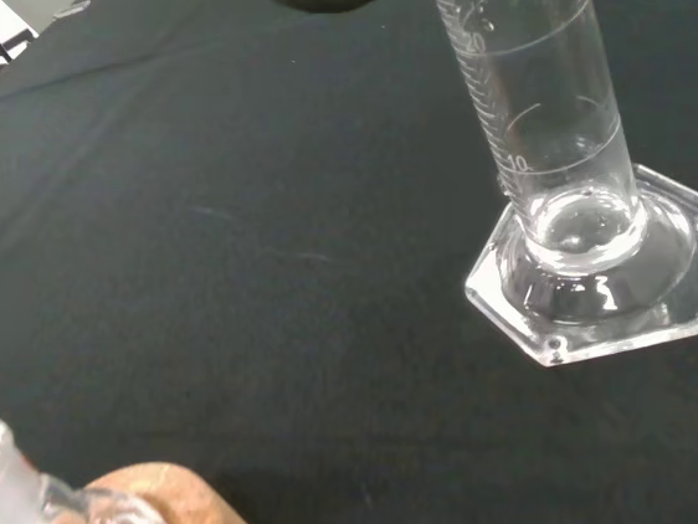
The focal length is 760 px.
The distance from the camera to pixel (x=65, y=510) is 0.200 metres.
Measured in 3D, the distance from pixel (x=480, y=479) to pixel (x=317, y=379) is 0.079 metres.
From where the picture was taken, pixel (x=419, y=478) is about 0.237 metres away.
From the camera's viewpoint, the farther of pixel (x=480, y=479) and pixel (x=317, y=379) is pixel (x=317, y=379).
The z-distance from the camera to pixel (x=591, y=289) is 0.252 metres.
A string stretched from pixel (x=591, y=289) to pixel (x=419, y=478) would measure 0.084 metres.
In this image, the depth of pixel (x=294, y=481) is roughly 0.256 metres.
